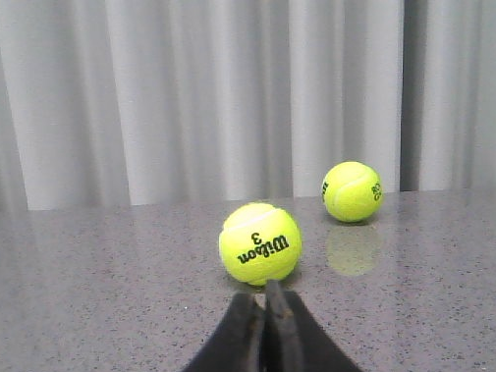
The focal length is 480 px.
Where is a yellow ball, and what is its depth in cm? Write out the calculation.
Pixel: (260, 236)
Endpoints: (247, 282), (272, 205)
Size in the image = sqrt((272 - 247)^2 + (282 - 205)^2) = 81 px
Actual size ≈ 6.5 cm
Distance = focal length * actual size / size in the image = 480 * 6.5 / 81 = 38.5 cm
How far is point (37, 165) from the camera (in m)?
0.664
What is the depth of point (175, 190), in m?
0.699
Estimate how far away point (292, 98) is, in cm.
64.5
